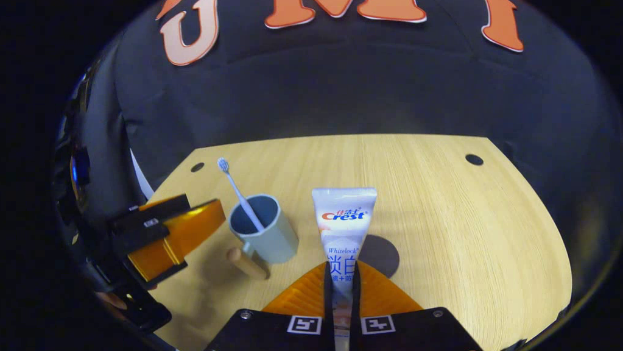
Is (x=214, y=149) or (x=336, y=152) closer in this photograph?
(x=336, y=152)

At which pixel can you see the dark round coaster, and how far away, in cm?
(380, 256), 23.4 cm

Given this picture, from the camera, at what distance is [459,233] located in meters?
0.23

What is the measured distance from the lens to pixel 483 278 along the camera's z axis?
0.15 metres

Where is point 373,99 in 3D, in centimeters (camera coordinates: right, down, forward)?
(16.1, -23.5, 47.4)

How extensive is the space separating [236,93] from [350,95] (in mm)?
337

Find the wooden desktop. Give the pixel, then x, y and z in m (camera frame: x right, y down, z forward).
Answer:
(466, 231), at (0.242, 0.101, 0.226)

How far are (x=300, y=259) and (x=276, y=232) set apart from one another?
2.90 inches

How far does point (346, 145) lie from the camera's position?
510 millimetres

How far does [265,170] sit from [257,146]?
166mm

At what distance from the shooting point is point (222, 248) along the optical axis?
0.981 feet

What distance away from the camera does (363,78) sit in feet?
1.43

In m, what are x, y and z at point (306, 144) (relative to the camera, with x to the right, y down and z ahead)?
(-0.015, -0.099, 0.550)

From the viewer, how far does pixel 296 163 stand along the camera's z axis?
472mm

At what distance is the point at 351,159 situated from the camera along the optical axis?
0.45m

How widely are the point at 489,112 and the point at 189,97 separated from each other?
100.0 centimetres

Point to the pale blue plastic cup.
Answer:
(267, 231)

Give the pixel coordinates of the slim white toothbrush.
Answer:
(240, 192)

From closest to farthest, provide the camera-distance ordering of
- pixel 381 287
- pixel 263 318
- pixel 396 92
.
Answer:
1. pixel 263 318
2. pixel 381 287
3. pixel 396 92

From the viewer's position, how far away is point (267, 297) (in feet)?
0.70

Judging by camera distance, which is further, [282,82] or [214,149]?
[214,149]
